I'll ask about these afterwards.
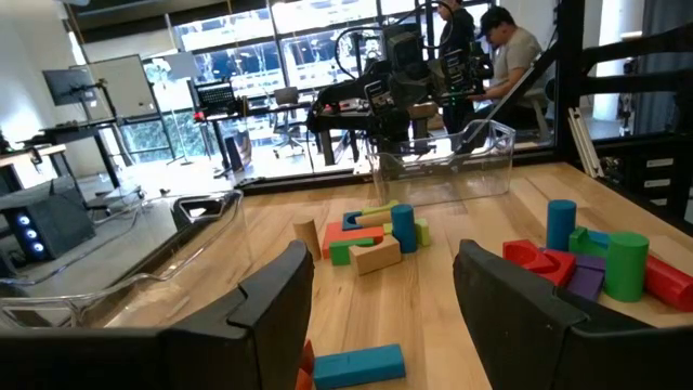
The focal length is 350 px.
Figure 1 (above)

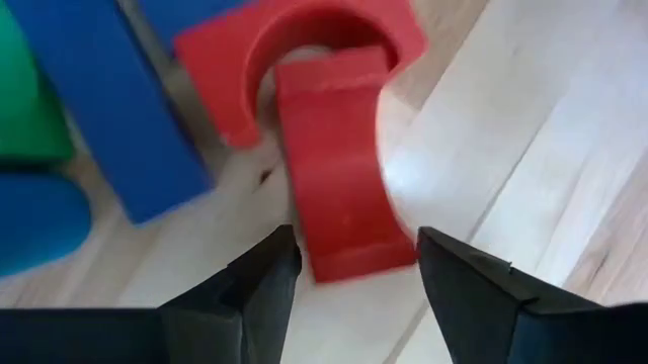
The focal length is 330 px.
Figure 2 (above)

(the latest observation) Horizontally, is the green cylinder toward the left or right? Left
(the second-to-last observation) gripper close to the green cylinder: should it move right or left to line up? Right
